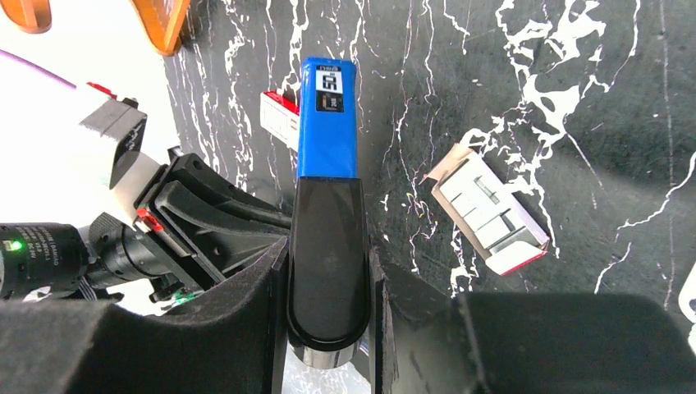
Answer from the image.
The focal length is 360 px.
| pixel [609, 176]–pixel [680, 91] distance (cm) | 4.4 |
| camera depth of pixel [609, 176] (cm) | 17.4 |
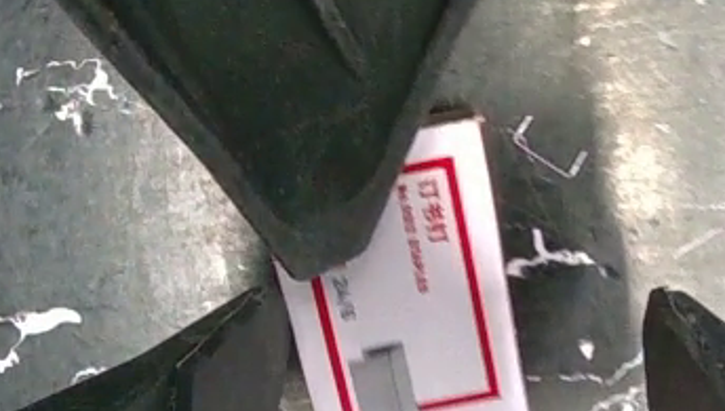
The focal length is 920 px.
| pixel [527, 60]–pixel [310, 372] distance (cm) | 6.6 |
| camera depth of pixel [310, 372] (cm) | 16.0 |
